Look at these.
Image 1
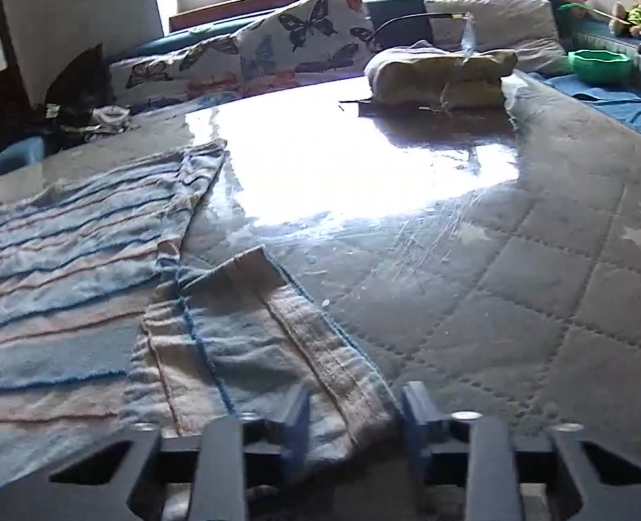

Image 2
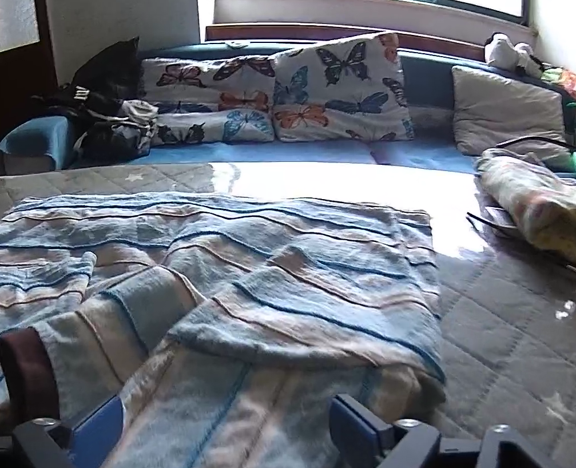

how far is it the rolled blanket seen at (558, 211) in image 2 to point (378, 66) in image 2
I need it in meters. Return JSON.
{"result_m": 1.55}
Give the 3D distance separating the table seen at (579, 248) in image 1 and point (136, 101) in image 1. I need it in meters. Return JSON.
{"result_m": 1.94}
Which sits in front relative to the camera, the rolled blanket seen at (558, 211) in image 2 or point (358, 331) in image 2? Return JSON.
{"result": "point (358, 331) in image 2"}
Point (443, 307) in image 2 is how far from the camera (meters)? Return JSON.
{"result_m": 0.28}
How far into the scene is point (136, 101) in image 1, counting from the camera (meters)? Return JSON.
{"result_m": 1.81}
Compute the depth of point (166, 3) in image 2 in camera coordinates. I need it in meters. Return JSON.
{"result_m": 1.77}
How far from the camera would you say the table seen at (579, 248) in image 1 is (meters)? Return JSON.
{"result_m": 0.23}
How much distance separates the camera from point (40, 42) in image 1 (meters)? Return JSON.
{"result_m": 1.83}
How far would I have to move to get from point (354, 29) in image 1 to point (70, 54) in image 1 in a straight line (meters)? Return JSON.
{"result_m": 1.34}
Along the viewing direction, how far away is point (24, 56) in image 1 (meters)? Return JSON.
{"result_m": 1.85}
